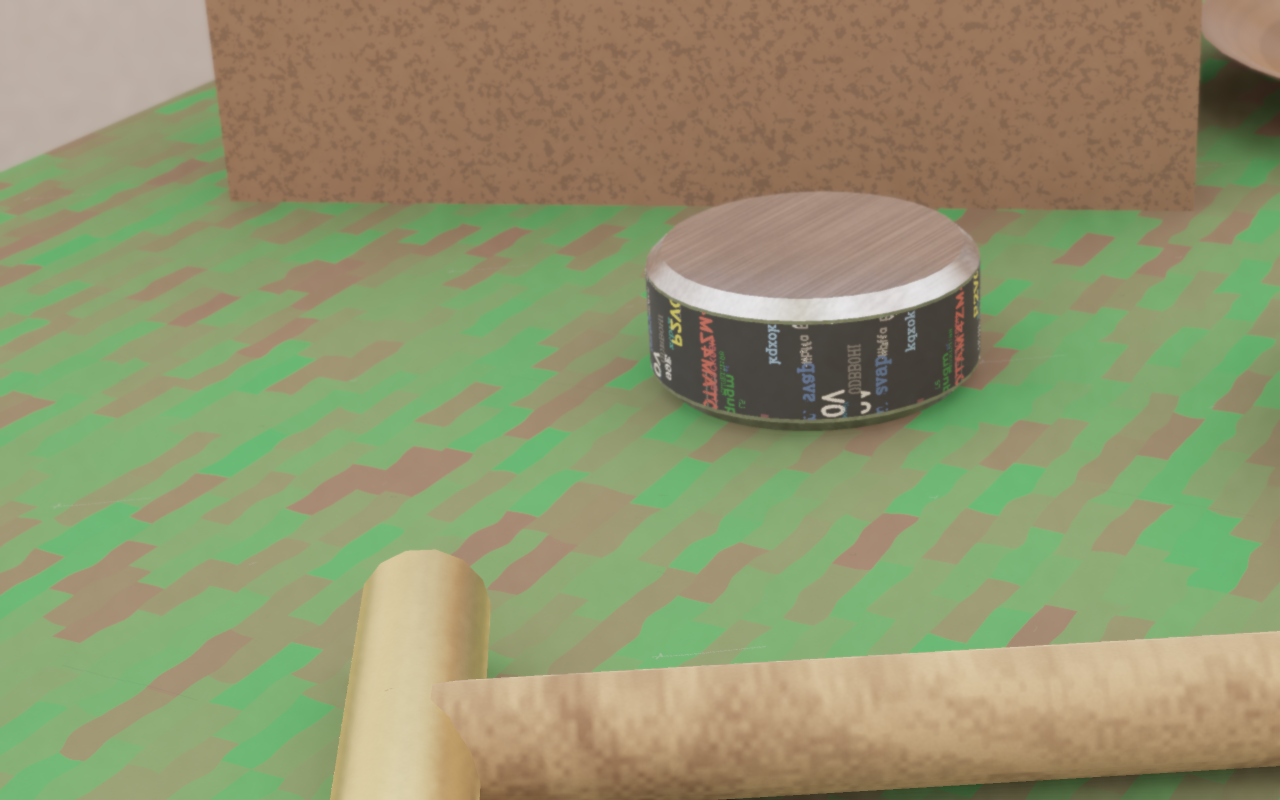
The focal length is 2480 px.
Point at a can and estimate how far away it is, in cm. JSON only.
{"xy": [814, 310], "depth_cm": 59.5}
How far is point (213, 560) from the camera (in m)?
0.56
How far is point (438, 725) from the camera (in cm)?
44.6
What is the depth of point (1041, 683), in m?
0.45
